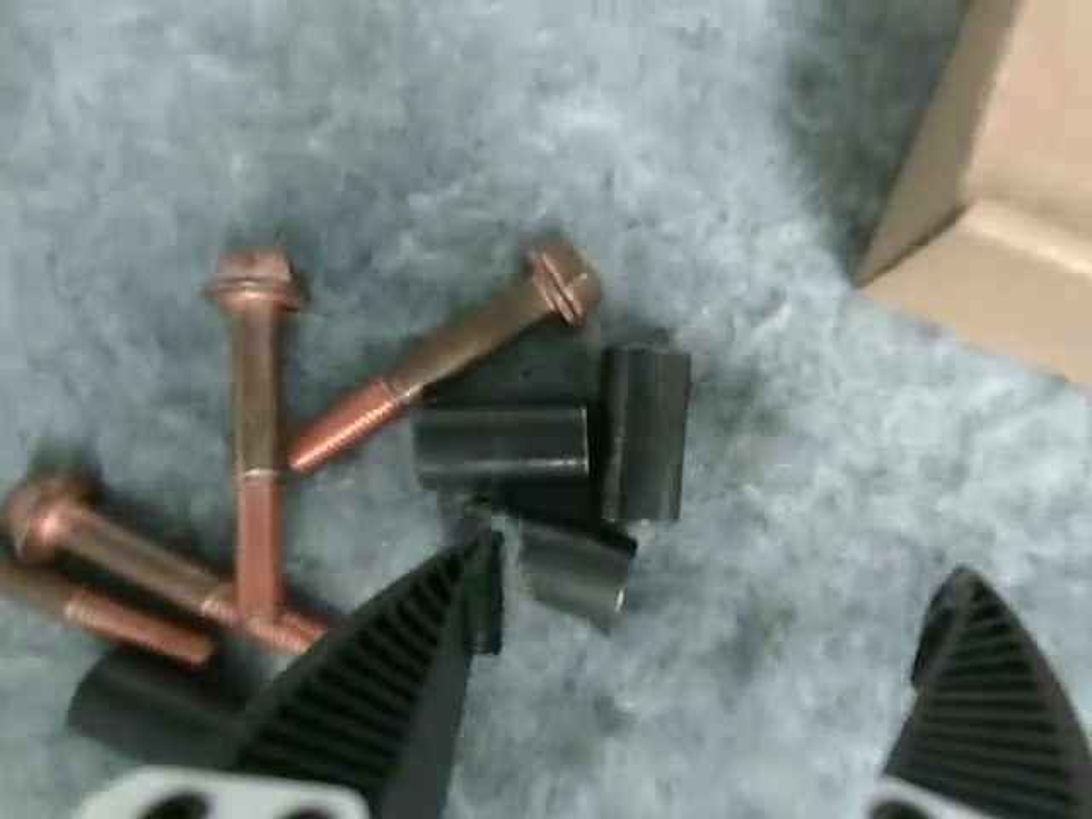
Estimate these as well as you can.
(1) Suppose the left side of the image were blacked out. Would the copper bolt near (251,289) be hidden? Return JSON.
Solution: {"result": "yes"}
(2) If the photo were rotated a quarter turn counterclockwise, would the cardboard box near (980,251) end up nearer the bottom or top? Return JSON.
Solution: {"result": "top"}
